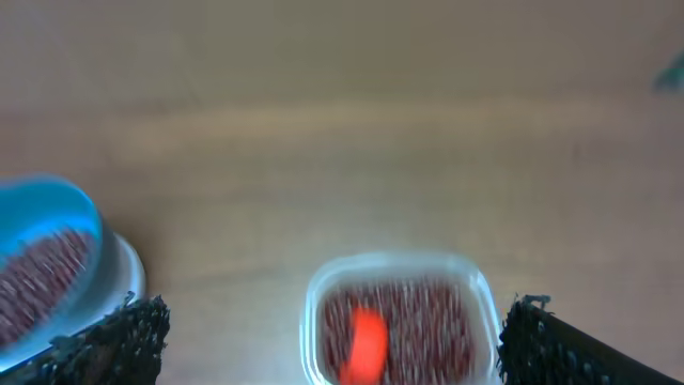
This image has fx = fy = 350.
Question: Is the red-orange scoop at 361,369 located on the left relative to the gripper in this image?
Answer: no

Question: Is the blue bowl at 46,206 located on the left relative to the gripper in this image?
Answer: yes

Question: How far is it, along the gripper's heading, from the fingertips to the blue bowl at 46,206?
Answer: 0.240 metres

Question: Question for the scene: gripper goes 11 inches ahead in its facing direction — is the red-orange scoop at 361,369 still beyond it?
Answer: no

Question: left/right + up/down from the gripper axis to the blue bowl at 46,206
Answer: 0.302 metres to the left and 0.091 metres down

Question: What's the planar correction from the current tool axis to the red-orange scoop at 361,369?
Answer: 0.017 metres to the right and 0.167 metres down

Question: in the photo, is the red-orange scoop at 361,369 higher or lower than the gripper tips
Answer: lower

